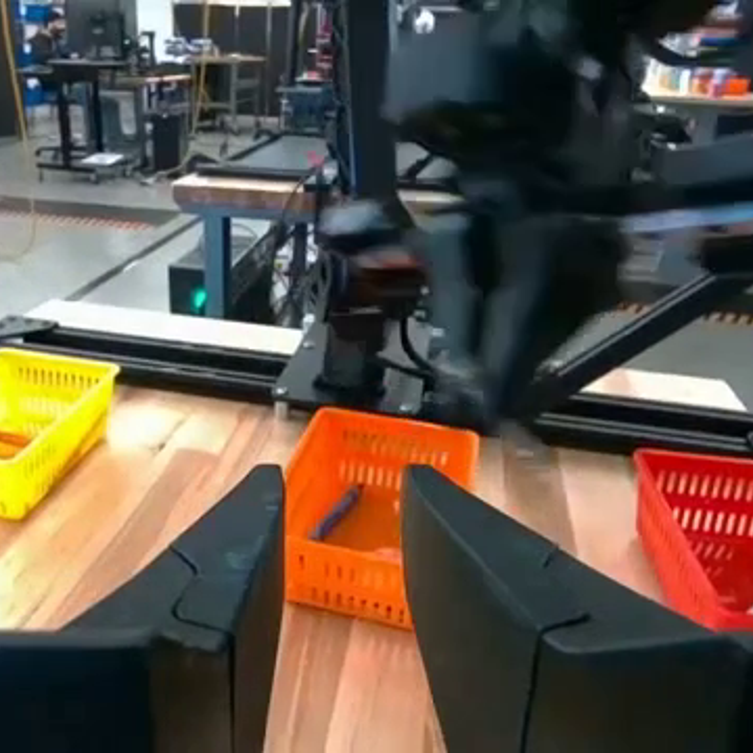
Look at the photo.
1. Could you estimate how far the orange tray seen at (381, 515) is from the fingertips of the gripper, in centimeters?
37.3 cm.
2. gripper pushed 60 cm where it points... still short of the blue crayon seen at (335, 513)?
No.
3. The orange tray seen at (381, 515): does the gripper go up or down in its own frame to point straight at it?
Down.
